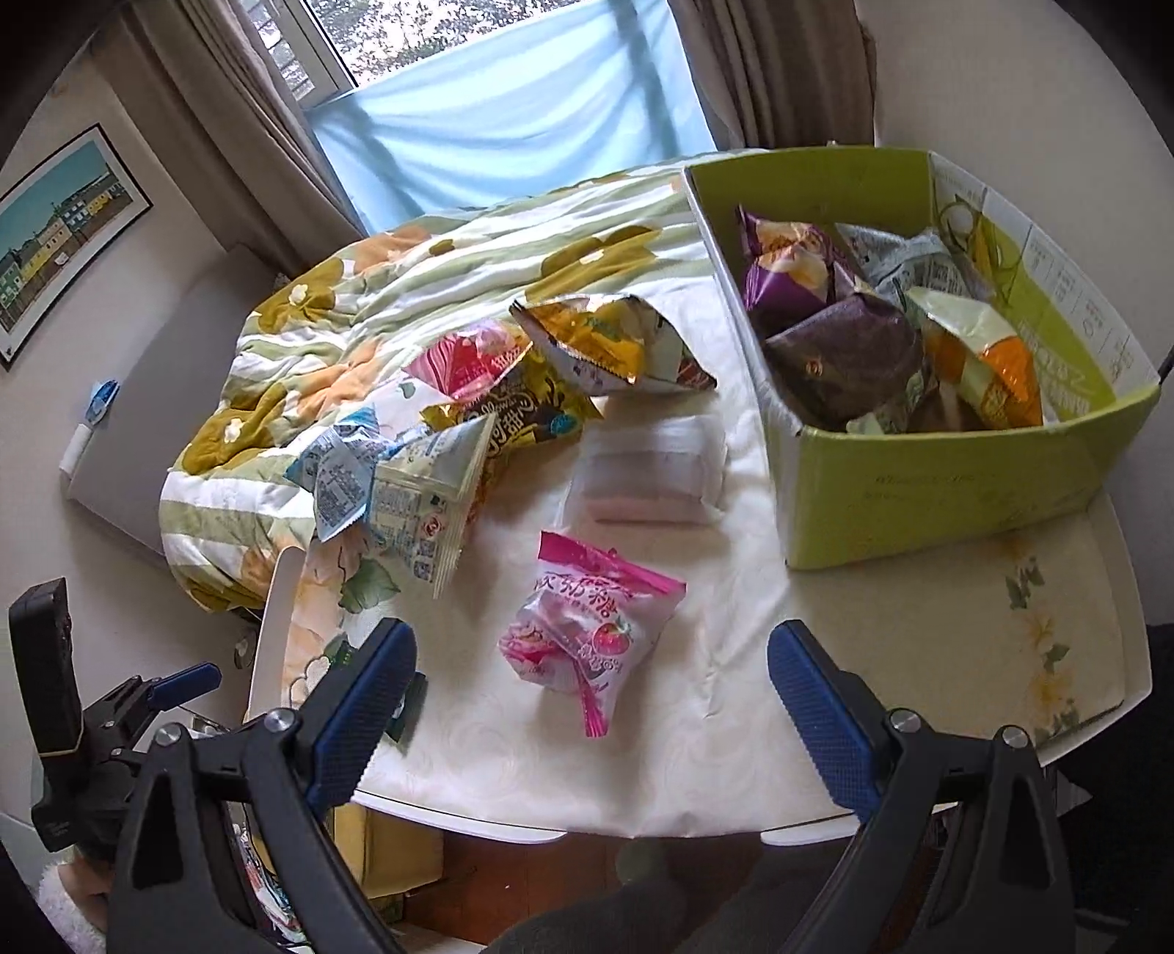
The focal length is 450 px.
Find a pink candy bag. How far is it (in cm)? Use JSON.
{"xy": [588, 624], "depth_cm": 22.1}
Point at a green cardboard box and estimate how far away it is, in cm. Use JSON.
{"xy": [954, 484], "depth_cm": 14.2}
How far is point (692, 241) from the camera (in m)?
0.733
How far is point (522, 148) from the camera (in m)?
1.148
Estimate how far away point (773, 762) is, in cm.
18.8
